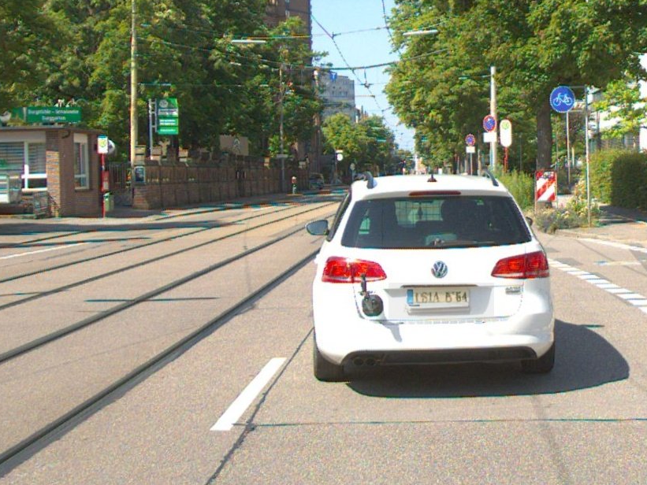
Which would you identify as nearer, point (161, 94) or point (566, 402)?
point (566, 402)

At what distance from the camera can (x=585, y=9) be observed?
99.2 feet

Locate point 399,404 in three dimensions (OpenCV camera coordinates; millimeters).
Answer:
(510, 1020, 8484)

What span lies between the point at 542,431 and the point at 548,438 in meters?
0.06

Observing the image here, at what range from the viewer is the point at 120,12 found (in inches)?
2584

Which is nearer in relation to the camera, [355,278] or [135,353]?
[355,278]

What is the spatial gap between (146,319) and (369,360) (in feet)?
21.6

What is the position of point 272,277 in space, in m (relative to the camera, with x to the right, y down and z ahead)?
(-0.76, 0.50, 19.37)

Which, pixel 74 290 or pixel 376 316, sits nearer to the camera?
pixel 376 316

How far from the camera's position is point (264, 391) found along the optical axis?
9158 millimetres

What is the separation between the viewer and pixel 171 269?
22247mm

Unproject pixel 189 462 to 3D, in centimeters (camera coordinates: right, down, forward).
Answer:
(-72, 113, 706)

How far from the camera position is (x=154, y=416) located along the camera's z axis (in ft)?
27.5

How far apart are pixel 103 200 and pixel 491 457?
5481 cm

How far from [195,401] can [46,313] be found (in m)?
6.70

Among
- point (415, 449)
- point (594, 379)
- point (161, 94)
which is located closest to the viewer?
point (415, 449)

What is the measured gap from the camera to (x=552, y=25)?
30055 millimetres

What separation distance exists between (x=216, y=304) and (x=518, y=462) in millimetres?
8977

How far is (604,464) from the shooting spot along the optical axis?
6628 millimetres

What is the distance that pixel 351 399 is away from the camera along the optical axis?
8.76 metres

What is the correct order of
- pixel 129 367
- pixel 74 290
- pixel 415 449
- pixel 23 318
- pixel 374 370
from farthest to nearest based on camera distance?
pixel 74 290 → pixel 23 318 → pixel 129 367 → pixel 374 370 → pixel 415 449

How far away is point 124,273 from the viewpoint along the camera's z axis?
21.7 metres

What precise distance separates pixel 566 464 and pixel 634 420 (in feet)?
4.11
